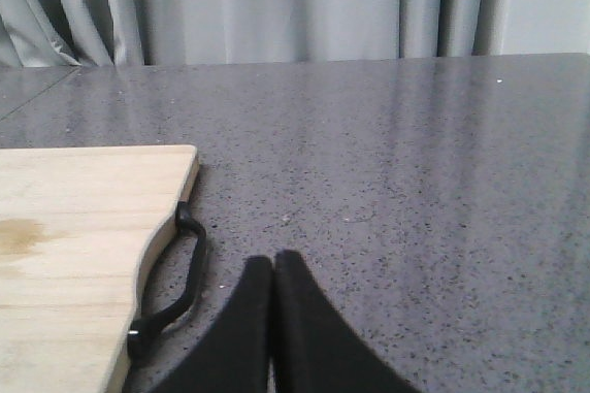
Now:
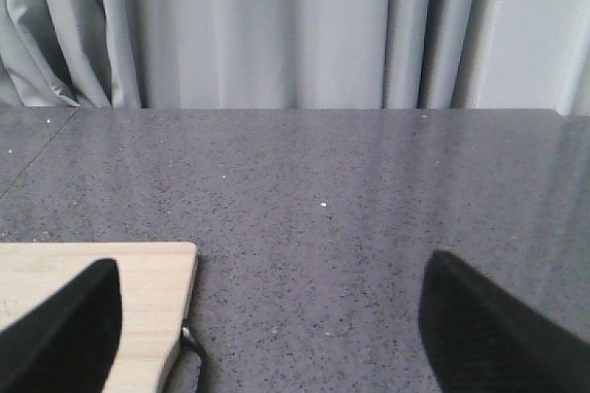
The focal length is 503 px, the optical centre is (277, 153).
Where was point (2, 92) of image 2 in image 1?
[1, 52]
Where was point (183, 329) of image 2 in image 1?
[179, 210]
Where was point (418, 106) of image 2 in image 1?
[438, 55]
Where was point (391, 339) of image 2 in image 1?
[422, 223]
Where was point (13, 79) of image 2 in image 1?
[13, 40]
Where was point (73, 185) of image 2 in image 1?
[68, 118]
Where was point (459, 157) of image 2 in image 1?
[486, 88]
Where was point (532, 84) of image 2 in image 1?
[560, 24]
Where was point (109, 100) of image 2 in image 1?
[111, 58]
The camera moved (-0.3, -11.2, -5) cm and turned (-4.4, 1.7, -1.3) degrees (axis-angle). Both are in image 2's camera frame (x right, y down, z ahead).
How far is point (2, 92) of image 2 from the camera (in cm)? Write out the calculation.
Match in image 1: (1, 52)
Lens distortion: small
Corrected for the turn = (1, 52) rotated by (4.4, -1.7, 1.3) degrees = (-21, 2)
Shift in y = 2 − 92 = -90 px
Pixels from centre = 2 − 153 = -151 px
Depth = (focal length × move down − pixels from centre × move ahead) ÷ shift = (503 × (-11.2) − (-151) × (-5)) ÷ (-90) = (-5633.6 − 755) ÷ (-90) = -6388.6 ÷ (-90) = 71.0 cm
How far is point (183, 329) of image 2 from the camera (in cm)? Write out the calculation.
Match in image 1: (179, 210)
Lens distortion: small
Corrected for the turn = (179, 210) rotated by (4.4, -1.7, 1.3) degrees = (163, 169)
Shift in y = 169 − 329 = -160 px
Pixels from centre = 169 − 153 = 16 px
Depth = (focal length × move down − pixels from centre × move ahead) ÷ shift = (503 × (-11.2) − 16 × (-5)) ÷ (-160) = (-5633.6 − (-80)) ÷ (-160) = -5553.6 ÷ (-160) = 34.7 cm
